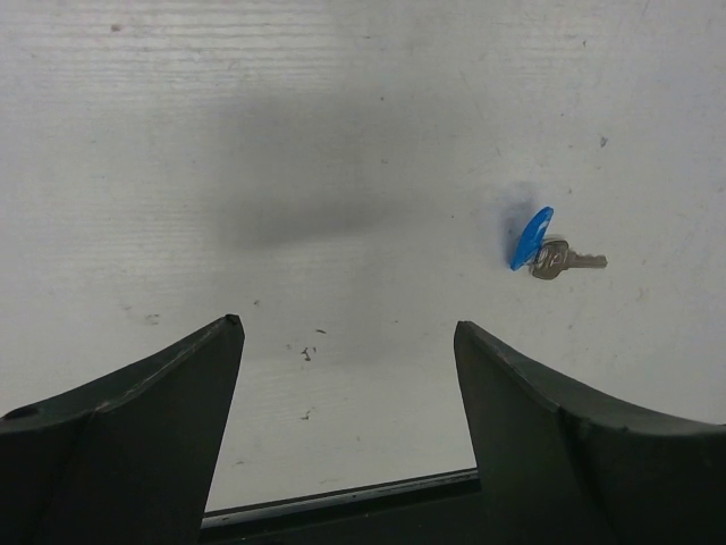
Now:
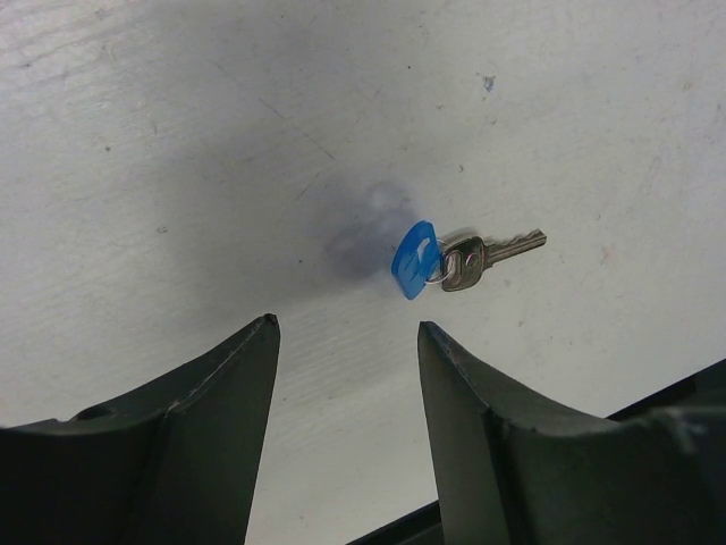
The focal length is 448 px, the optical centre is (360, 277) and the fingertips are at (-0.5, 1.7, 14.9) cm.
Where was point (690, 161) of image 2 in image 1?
[711, 244]
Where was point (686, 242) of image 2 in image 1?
[697, 307]
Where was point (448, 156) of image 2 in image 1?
[565, 180]
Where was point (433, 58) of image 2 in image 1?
[577, 114]
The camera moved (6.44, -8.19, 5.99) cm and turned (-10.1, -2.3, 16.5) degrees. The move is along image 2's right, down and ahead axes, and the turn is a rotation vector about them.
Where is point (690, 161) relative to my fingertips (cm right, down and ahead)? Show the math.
Same point in image 1: (711, 244)
Lens distortion: small
With the camera's turn undone = (711, 244) rotated by (10.1, 2.3, -16.5) degrees = (722, 50)
Parallax in y = 50 − 161 = -111 px
Pixels from centre = 50 − 277 = -227 px
Depth = (focal length × move down − pixels from centre × move ahead) / parallax = (448 × (-8.19) − (-227) × 5.99) / (-111) = (-3669.12 − (-1359.73)) / (-111) = -2309.39 / (-111) = 20.8 cm
Right of the camera ≈ 15.6 cm
Down from the camera ≈ -5.5 cm
From the fingertips = (right, down, depth) − fingertips = (15.6, -5.5, 20.8) − (-0.5, 1.7, 14.9) = (16.1, -7.2, 5.9) cm
Between the fingers? no
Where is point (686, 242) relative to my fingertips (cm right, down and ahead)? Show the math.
Same point in image 1: (697, 307)
Lens distortion: small
With the camera's turn undone = (697, 307) rotated by (10.1, 2.3, -16.5) degrees = (717, 123)
Parallax in y = 123 − 242 = -119 px
Pixels from centre = 123 − 277 = -154 px
Depth = (focal length × move down − pixels from centre × move ahead) / parallax = (448 × (-8.19) − (-154) × 5.99) / (-119) = (-3669.12 − (-922.46)) / (-119) = -2746.66 / (-119) = 23.1 cm
Right of the camera ≈ 17.1 cm
Down from the camera ≈ -1.8 cm
From the fingertips = (right, down, depth) − fingertips = (17.1, -1.8, 23.1) − (-0.5, 1.7, 14.9) = (17.6, -3.5, 8.2) cm
Between the fingers? no
